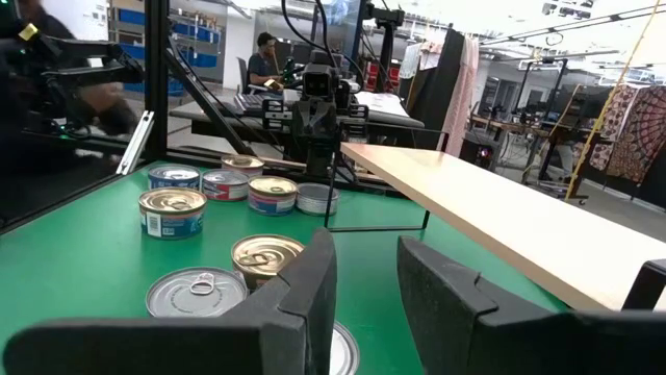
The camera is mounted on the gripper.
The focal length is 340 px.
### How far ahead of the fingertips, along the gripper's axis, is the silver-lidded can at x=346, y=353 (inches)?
4.2 in more.

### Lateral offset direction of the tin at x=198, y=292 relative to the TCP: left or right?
The answer is left.

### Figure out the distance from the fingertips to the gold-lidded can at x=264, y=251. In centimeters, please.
My estimate: 28.4 cm.

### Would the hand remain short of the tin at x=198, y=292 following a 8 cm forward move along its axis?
yes

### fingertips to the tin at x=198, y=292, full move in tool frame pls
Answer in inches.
Go 5.4 in left, 5.5 in down and 6.3 in forward.

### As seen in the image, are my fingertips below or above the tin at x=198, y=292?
In the image, the fingertips are above the tin at x=198, y=292.

